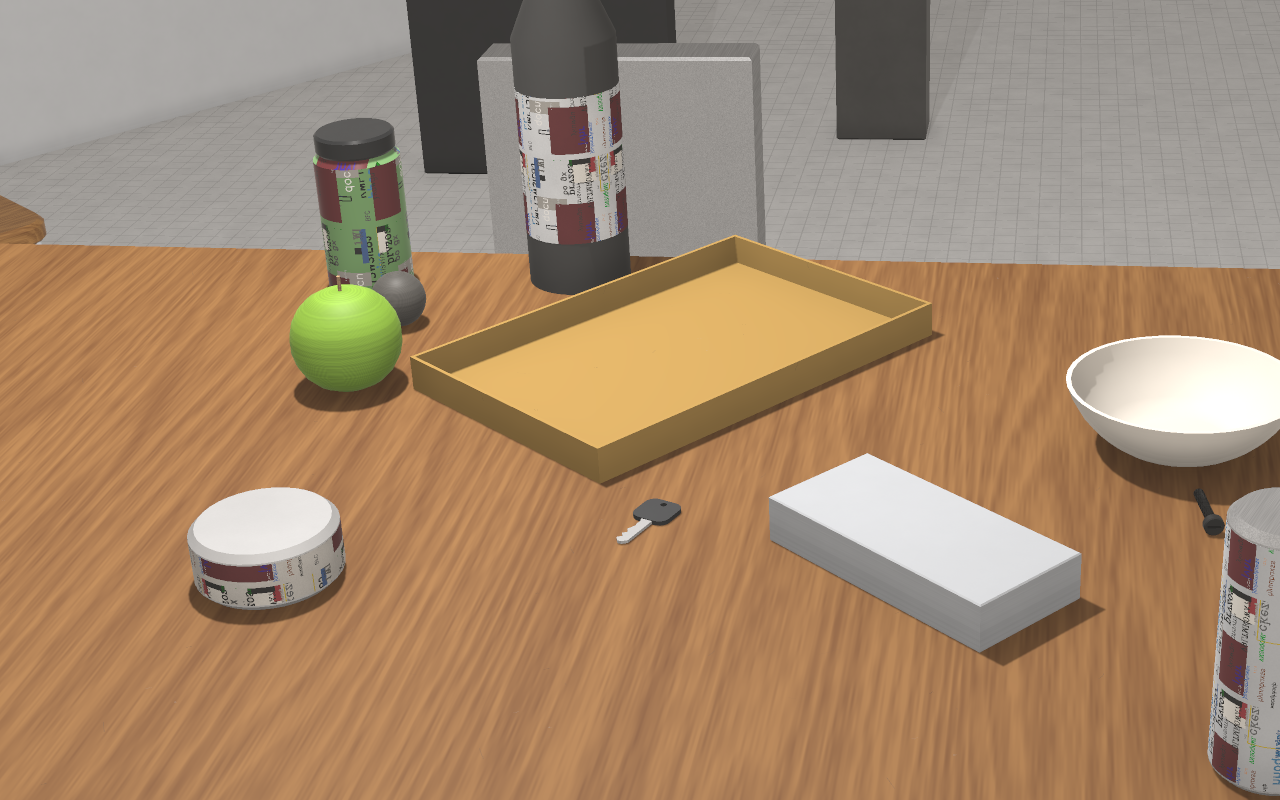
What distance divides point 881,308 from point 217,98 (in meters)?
3.434

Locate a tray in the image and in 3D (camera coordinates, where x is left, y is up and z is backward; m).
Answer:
[668,354], at (-0.019, 0.031, -1.371)

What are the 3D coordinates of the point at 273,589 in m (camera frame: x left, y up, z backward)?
(0.200, -0.103, -1.094)

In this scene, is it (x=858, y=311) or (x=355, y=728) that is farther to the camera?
(x=858, y=311)

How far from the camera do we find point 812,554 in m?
1.112

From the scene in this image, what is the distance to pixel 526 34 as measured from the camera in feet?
4.633

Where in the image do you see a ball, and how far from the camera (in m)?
(402, 295), 1.424 m

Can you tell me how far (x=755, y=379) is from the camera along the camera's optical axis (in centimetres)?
127.8

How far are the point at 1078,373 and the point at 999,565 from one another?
22.7 centimetres

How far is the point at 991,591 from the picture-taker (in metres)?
1.023

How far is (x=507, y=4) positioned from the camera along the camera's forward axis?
389.1 cm

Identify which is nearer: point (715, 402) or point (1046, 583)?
point (1046, 583)

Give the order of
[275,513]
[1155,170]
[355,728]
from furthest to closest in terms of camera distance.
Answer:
1. [1155,170]
2. [275,513]
3. [355,728]

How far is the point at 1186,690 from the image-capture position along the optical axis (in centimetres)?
98.5

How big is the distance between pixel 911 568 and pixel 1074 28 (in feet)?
12.968

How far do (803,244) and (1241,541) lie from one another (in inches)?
109.19

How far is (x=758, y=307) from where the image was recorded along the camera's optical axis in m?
1.435

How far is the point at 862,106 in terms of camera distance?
4.089 metres

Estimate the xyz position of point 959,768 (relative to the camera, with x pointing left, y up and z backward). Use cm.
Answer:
(-14.9, -17.2, -93.8)
